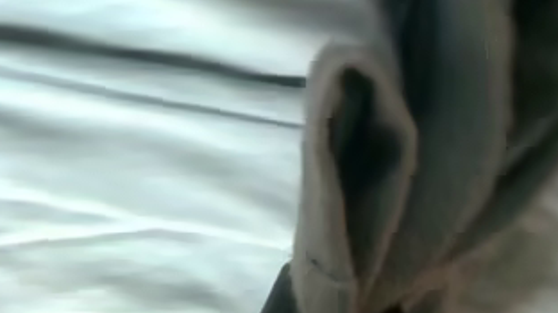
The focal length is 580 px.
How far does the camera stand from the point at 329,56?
0.140 m

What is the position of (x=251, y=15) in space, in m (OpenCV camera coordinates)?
(-0.007, -0.035, 0.141)

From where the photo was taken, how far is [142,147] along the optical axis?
0.166 meters

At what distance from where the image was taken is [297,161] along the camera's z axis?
0.532 feet

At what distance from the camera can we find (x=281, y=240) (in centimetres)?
17.4

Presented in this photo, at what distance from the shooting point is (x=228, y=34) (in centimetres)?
14.5

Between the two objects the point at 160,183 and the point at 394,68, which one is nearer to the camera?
the point at 394,68

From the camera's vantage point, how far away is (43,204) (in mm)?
179

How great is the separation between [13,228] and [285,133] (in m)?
0.089

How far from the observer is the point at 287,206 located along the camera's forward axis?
0.169 metres

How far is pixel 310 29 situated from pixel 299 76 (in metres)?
0.013

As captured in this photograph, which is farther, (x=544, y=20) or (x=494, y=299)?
(x=494, y=299)

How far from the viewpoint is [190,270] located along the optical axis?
0.183 metres

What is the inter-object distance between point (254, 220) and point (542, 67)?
90 millimetres

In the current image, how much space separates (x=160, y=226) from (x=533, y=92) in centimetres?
11.1

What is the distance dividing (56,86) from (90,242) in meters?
0.050

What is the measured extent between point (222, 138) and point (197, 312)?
0.201ft

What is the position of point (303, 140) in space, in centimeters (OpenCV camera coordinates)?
(0.7, -0.5, 15.7)

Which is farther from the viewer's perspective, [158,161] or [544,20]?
[158,161]

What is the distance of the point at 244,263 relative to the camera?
18.0 cm

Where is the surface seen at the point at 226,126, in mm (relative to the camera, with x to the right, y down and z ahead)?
(-14, -9, 160)
